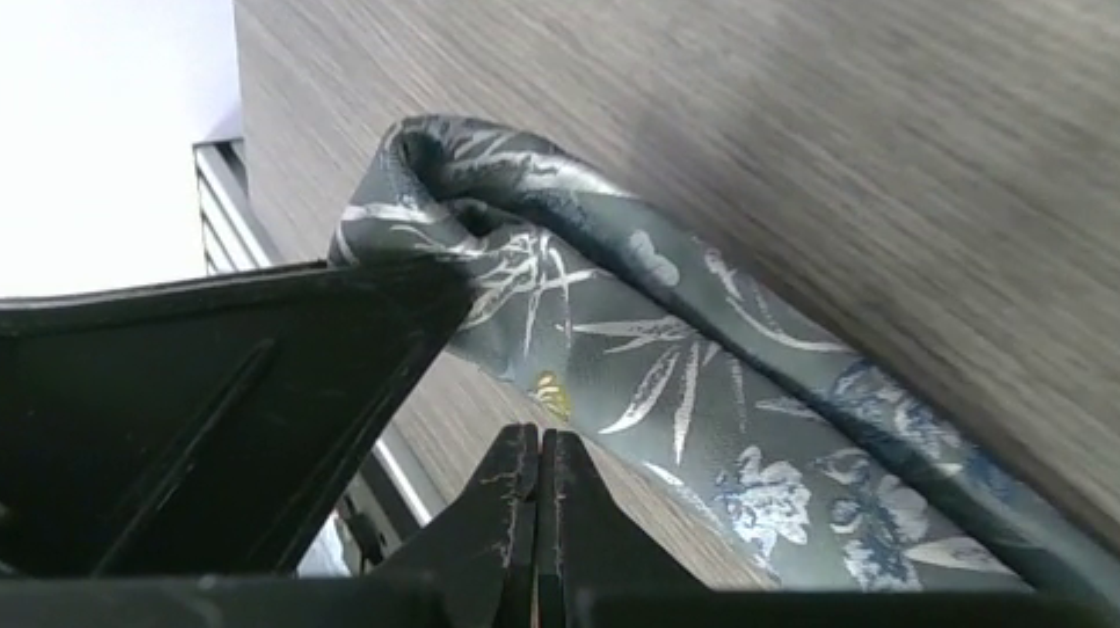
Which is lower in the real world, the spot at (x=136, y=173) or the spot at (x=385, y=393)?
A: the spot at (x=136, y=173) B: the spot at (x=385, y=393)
A
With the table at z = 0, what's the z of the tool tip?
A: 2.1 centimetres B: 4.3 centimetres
B
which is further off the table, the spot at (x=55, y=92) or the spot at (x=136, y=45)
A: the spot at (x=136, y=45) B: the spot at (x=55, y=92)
B
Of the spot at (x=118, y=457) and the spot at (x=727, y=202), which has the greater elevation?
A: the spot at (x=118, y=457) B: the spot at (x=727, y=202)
A
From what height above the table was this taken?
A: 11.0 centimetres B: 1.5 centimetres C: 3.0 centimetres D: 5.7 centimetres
A
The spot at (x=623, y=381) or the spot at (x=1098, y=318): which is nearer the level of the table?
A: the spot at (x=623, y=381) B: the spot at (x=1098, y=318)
B
